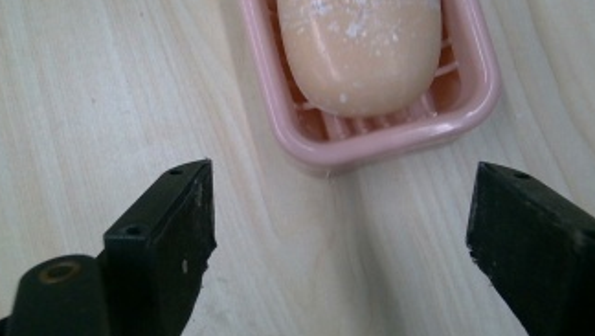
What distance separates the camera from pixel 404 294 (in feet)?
0.547

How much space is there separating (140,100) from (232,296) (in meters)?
0.096

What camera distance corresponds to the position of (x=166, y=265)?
71mm

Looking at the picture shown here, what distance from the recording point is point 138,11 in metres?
0.184

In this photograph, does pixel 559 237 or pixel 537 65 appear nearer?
pixel 559 237

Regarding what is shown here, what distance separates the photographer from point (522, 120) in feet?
0.560

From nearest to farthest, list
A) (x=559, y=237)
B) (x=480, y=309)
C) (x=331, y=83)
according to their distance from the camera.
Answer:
(x=559, y=237) < (x=331, y=83) < (x=480, y=309)

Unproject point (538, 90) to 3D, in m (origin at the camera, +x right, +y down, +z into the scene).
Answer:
(0.106, -0.034, 0.171)

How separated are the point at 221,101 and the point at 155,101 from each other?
30 mm

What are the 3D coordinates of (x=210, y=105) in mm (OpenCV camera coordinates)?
(-39, -28, 178)

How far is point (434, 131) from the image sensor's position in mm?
140

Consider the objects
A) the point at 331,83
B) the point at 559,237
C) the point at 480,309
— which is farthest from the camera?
the point at 480,309

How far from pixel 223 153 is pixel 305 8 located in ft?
0.238

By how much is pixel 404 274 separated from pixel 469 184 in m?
0.047

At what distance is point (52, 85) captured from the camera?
0.184m

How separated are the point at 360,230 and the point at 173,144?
0.090 meters

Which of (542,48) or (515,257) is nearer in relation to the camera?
(515,257)

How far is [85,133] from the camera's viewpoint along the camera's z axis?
7.12 inches

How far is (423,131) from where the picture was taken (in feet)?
0.458

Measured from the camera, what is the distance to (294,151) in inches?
5.58

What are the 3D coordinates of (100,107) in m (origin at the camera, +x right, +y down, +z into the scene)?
(-0.090, -0.028, 0.181)

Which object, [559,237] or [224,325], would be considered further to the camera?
[224,325]

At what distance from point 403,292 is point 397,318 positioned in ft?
0.035
